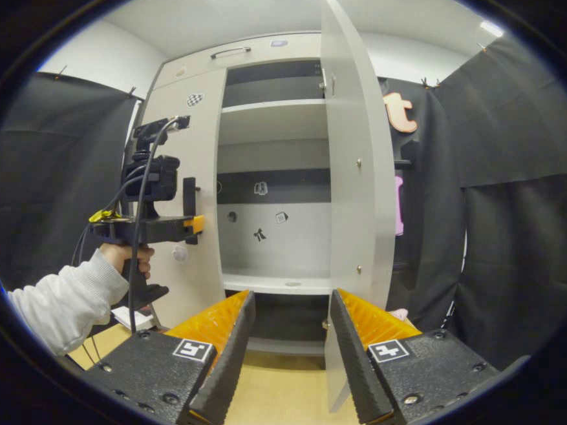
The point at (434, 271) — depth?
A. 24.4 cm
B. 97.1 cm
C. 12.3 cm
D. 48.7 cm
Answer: D
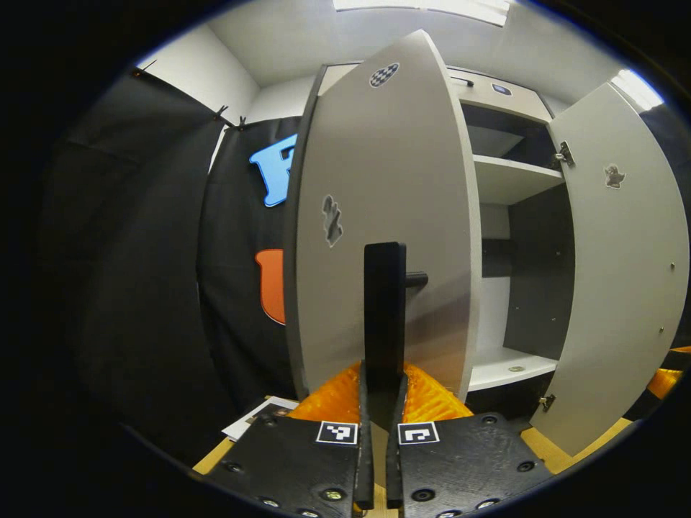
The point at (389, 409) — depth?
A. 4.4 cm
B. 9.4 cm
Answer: B
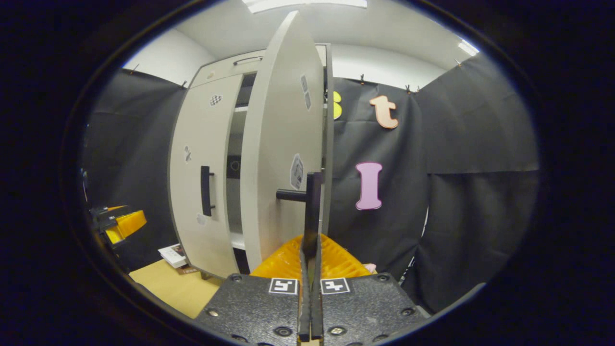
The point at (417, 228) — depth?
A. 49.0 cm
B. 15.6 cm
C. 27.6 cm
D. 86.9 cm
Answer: A
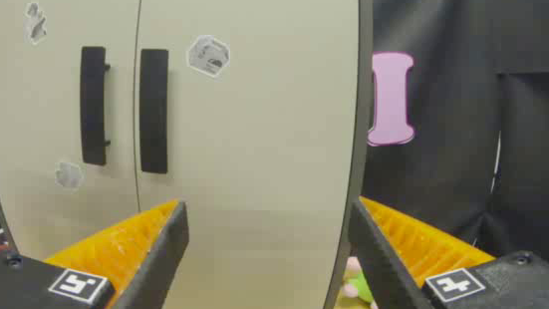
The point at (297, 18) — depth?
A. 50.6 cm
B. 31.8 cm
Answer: B
